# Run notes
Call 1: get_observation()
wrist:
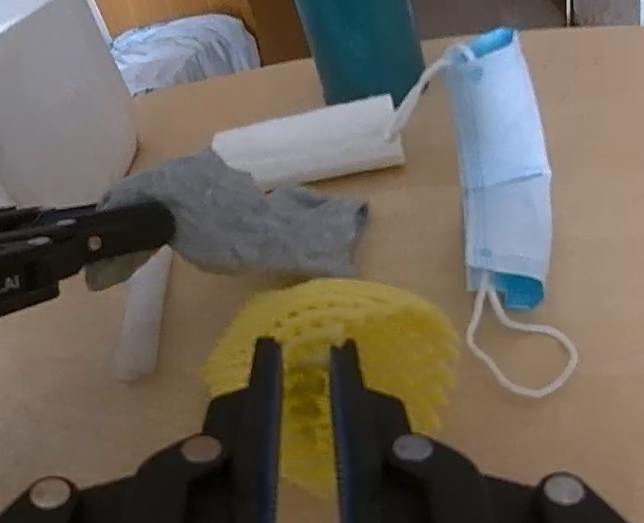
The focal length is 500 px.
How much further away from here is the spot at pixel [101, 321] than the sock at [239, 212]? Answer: 55 mm
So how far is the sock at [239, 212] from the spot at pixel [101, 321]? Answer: 122 mm
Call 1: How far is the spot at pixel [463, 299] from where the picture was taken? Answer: 218 mm
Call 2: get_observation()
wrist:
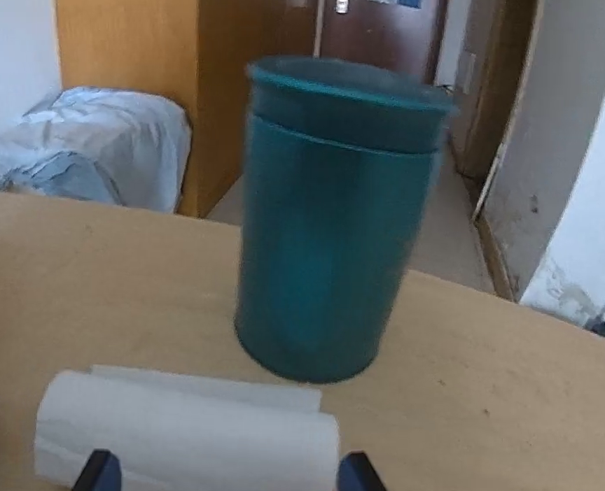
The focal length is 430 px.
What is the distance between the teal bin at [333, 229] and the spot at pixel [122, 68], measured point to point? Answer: 1522 mm
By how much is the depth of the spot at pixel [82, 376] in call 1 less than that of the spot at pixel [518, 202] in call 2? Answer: 1398 mm
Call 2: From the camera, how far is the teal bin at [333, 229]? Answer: 170 mm
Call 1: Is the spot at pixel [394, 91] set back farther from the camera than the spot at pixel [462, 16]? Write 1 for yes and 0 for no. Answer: 0
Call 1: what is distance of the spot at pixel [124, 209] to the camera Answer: 186 mm
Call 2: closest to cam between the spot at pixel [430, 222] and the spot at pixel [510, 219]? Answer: The spot at pixel [510, 219]
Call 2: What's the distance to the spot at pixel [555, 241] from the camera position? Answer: 1268 mm
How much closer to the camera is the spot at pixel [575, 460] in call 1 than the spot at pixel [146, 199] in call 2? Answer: 1136 mm
